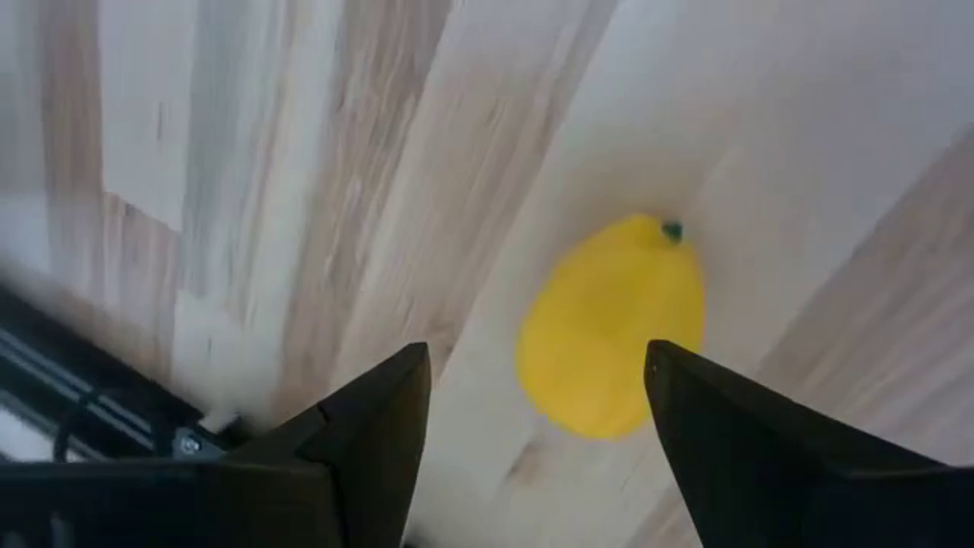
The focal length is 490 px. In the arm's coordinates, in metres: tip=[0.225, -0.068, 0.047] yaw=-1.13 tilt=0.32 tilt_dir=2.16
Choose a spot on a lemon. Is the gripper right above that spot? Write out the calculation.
Lemon: pixel (611, 324)
Going straight down, the gripper lands at: (574, 280)
Offset right in the image ≈ 0.013 m
Offset up in the image ≈ -0.010 m
Image right, in the arm's axes = (cos(yaw), sin(yaw)) = (cos(-1.13), sin(-1.13)) = (0.427, -0.904)
Image up, in the arm's axes = (-sin(yaw), cos(yaw)) = (0.904, 0.427)
Move = offset right × image right + offset up × image up = 0.013 × (0.427, -0.904) + (-0.010) × (0.904, 0.427) = (-0.003, -0.016) m
Target = tip + move = (0.225, -0.068) + (-0.003, -0.016) = (0.222, -0.084) m
Length of the move = √((-0.003)² + (-0.016)²) = 0.016 m
Lined up (within 0.02 m)? 0.016 < 0.02, so yes
